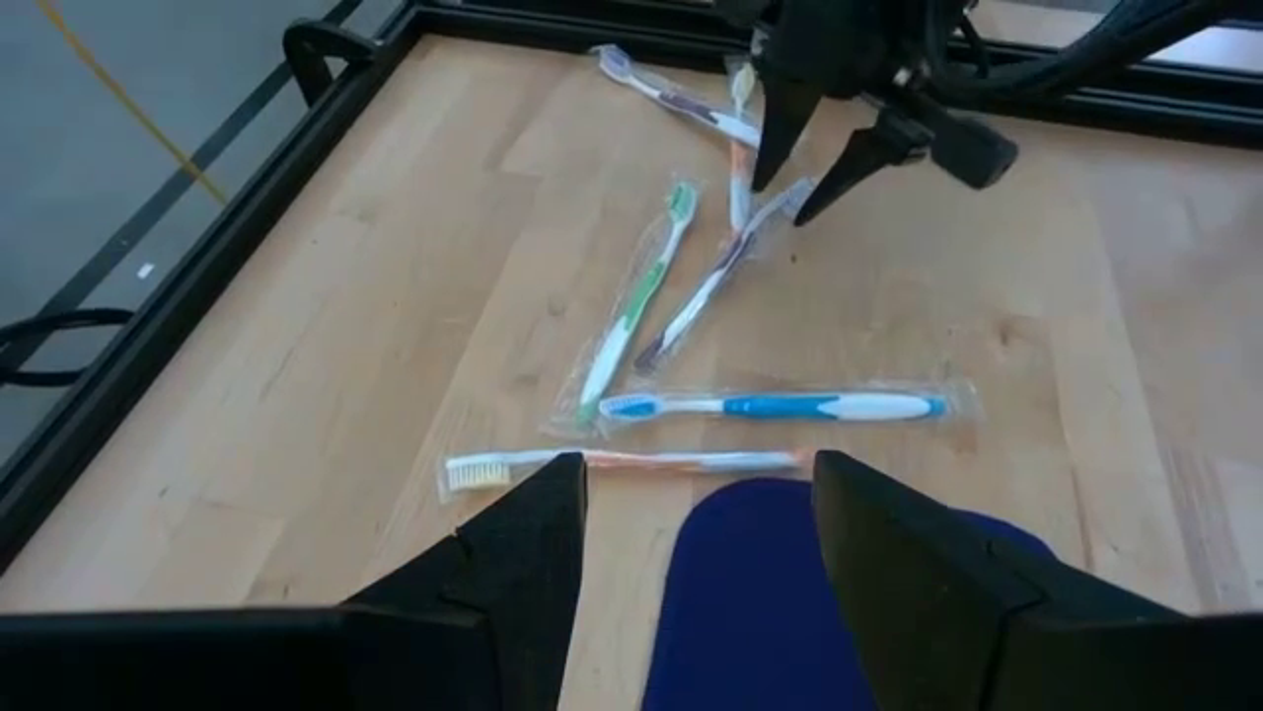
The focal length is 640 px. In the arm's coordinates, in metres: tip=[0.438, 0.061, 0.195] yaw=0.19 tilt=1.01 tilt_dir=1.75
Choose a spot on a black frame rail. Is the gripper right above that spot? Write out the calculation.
Black frame rail: at (235, 218)
Spot straight below the gripper: (651, 693)
Error right in the picture ~ -0.257 m
Error up in the picture ~ 0.259 m
Picture right, in the arm's axes = (cos(yaw), sin(yaw)) = (cos(0.19), sin(0.19)) = (0.982, 0.189)
Picture up, in the arm's axes = (-sin(yaw), cos(yaw)) = (-0.189, 0.982)
Move = error right * picture right + error up * picture up = -0.257 * (0.982, 0.189) + 0.259 * (-0.189, 0.982) = (-0.301, 0.206) m
Goal = tip + move = (0.438, 0.061) + (-0.301, 0.206) = (0.137, 0.267) m
Distance to move = sqrt((-0.301)**2 + 0.206**2) = 0.365 m
Lined up (within 0.02 m)? 0.365 >= 0.02, so no
